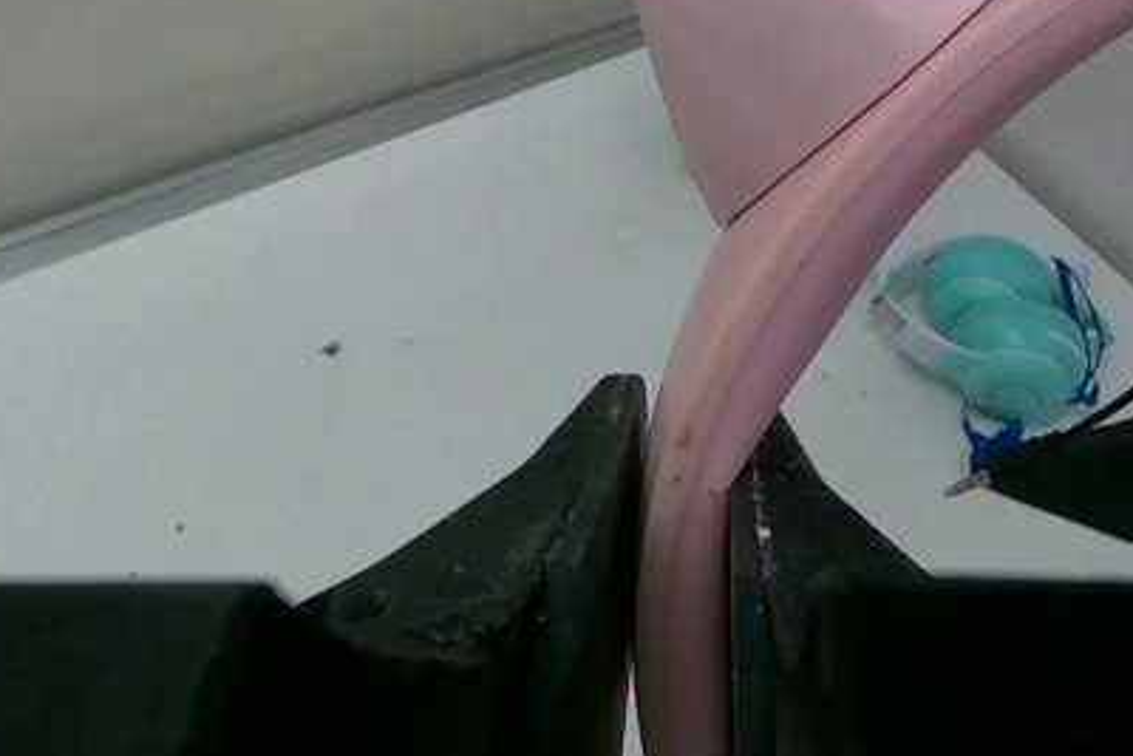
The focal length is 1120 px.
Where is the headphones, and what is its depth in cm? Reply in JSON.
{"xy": [1009, 332], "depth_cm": 71.0}
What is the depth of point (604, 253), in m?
0.775
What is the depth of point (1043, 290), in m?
0.740
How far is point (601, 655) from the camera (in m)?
0.103
